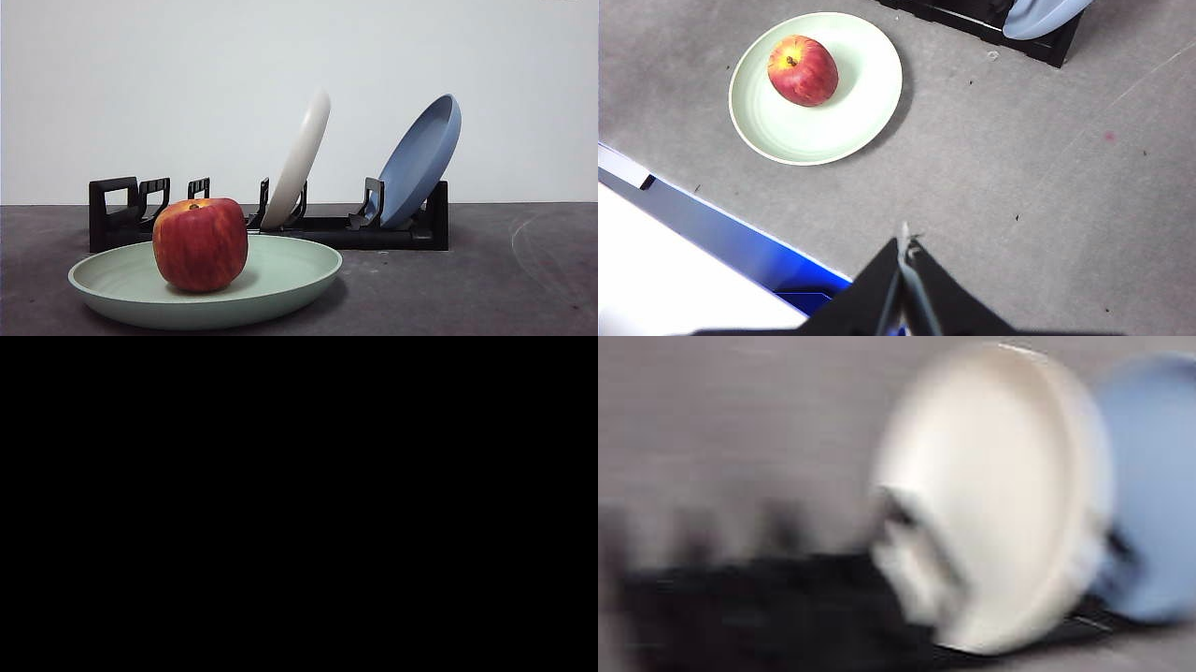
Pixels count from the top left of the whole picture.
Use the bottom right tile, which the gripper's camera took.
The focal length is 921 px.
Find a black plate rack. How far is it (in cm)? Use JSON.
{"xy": [751, 632], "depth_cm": 58.0}
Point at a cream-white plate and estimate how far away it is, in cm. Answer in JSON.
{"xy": [985, 487], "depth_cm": 63.6}
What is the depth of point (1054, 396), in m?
0.585
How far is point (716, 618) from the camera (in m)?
0.583
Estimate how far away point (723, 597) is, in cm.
60.0
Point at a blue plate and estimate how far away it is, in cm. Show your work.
Pixel: (1188, 477)
Edge pixels: (1182, 620), (1185, 357)
Apparent size = √((1185 - 1182)² + (620 - 357)²) = 263 px
Actual size ≈ 19.7 cm
Distance = focal length × actual size / apparent size = 921 × 19.7 / 263 = 69.0 cm
